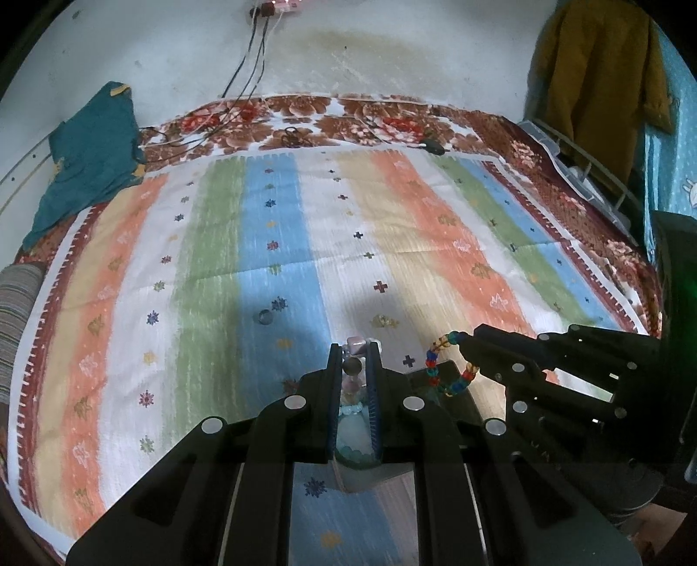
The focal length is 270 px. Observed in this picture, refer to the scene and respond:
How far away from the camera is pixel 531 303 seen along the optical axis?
393 mm

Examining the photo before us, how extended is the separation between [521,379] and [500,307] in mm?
316

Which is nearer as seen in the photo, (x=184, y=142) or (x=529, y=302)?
(x=529, y=302)

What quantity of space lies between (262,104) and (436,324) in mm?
873

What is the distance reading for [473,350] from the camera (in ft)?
0.475

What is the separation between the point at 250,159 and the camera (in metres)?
0.577

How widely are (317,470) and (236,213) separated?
0.432m

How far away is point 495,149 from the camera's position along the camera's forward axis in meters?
0.810

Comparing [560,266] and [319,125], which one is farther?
[319,125]

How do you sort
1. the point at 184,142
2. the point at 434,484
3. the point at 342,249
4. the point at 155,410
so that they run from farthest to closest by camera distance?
the point at 184,142 > the point at 342,249 > the point at 155,410 > the point at 434,484

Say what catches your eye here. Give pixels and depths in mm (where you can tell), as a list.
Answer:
- striped bedcover (436, 227): 482 mm
- small dark ring (264, 317)

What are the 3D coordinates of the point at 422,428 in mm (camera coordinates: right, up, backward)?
(20, -41, -68)

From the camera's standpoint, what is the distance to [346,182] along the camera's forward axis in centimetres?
54.2

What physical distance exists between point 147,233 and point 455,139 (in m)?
0.935

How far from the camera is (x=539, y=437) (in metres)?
0.071

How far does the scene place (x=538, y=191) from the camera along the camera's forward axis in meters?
0.714

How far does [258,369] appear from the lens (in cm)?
28.3

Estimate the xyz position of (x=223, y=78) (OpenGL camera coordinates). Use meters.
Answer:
(-0.438, 0.708, -0.619)
